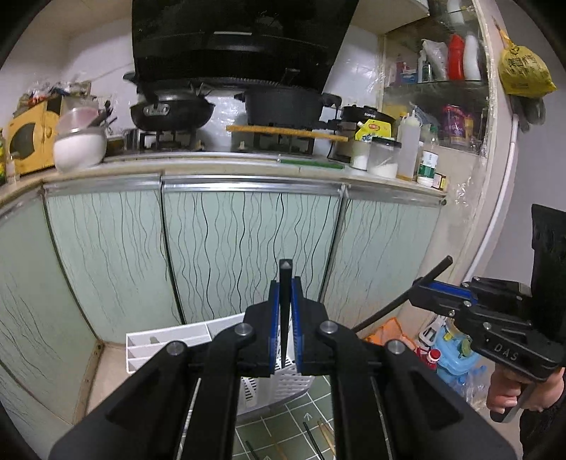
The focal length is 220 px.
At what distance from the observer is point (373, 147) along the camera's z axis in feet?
1.964

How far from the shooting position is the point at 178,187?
45.2 centimetres

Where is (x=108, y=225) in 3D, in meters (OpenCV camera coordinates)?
(-0.461, -0.024, 0.438)

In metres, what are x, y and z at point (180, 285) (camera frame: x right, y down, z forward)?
(-0.292, 0.145, 0.561)

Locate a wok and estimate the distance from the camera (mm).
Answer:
[172,113], 526 mm

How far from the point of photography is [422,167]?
629mm

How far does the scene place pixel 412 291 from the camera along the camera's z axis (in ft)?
0.480

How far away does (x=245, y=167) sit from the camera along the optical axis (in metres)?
0.469

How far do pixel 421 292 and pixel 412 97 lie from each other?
1.047 meters

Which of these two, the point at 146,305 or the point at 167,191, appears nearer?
the point at 167,191

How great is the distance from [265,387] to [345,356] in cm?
22.2

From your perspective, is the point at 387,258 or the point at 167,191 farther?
the point at 387,258

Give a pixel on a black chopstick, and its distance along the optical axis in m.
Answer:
(285, 283), 0.110 m

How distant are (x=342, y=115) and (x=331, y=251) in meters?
0.648

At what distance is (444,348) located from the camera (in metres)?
0.587

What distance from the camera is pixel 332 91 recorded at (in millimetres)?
914

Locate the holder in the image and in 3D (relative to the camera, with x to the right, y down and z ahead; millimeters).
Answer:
(182, 334), at (-115, 114, 210)

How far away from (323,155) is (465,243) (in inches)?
29.90

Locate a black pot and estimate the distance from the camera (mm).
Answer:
(283, 106), 615 mm

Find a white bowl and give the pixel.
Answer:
(80,147)

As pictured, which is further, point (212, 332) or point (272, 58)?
point (272, 58)

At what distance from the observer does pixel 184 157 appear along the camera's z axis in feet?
1.564
